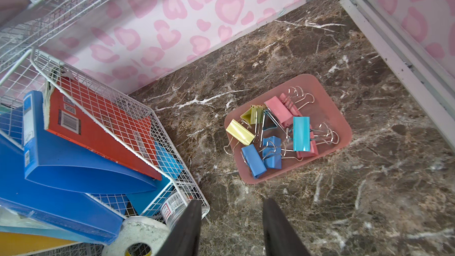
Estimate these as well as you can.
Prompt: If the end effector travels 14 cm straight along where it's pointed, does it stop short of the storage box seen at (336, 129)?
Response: yes

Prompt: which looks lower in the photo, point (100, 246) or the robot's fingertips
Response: point (100, 246)

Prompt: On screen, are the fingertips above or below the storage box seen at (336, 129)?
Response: below

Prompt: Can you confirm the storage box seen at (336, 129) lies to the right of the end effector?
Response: yes

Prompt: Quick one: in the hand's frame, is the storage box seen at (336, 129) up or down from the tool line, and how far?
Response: 5.7 cm down

